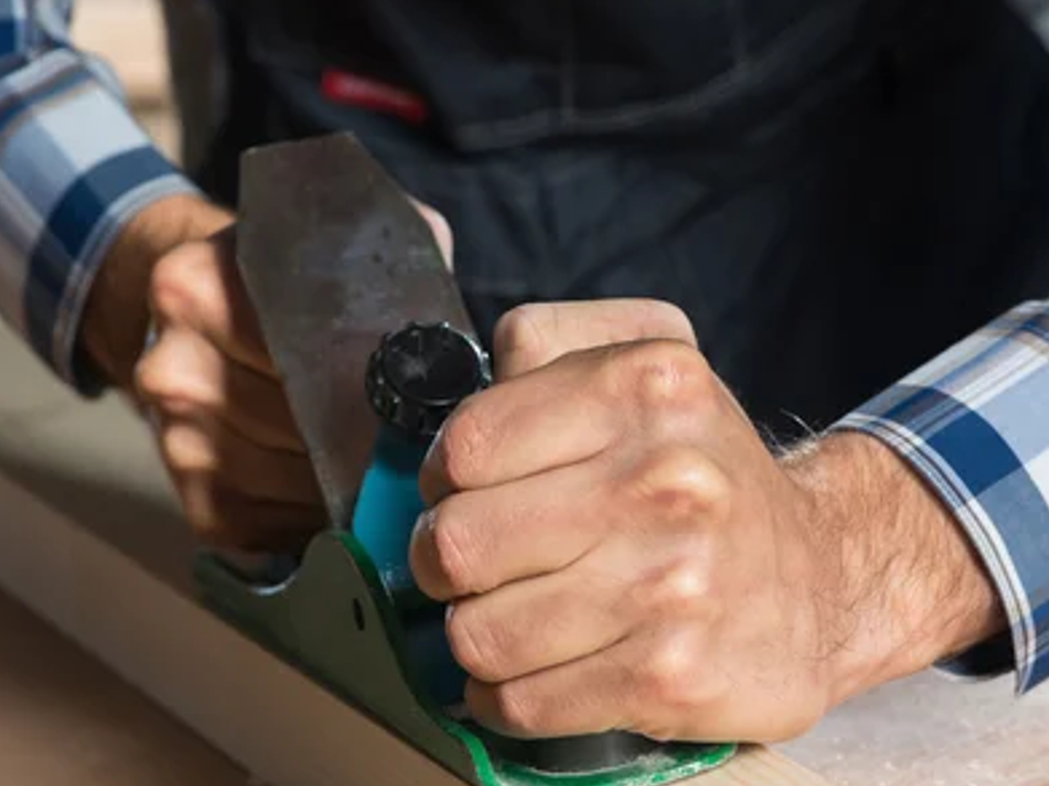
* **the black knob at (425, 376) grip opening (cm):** 3
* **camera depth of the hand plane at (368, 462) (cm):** 82
